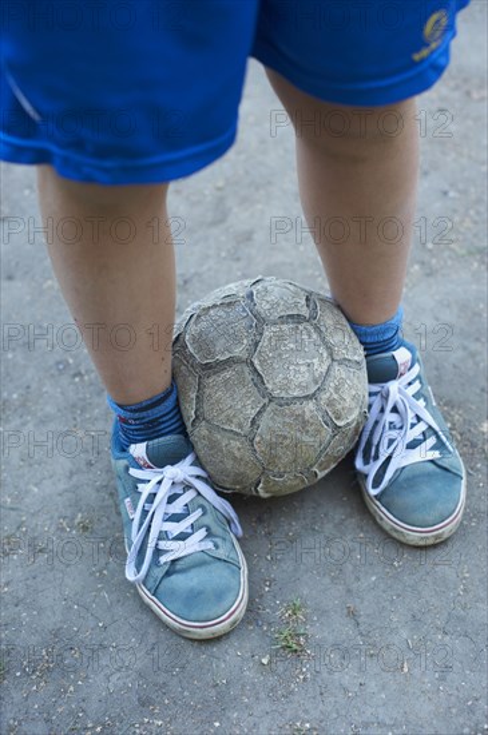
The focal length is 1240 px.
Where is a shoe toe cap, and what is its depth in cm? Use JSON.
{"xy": [199, 588], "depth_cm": 116.8}
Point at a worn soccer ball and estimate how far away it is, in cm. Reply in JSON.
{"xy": [269, 385], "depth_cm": 116.9}
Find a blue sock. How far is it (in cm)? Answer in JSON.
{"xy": [150, 417], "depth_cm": 117.4}
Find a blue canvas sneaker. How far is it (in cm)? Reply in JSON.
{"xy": [179, 539], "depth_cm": 119.5}
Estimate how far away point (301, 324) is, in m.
1.195
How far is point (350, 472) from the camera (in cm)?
130.0
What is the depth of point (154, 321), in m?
1.091
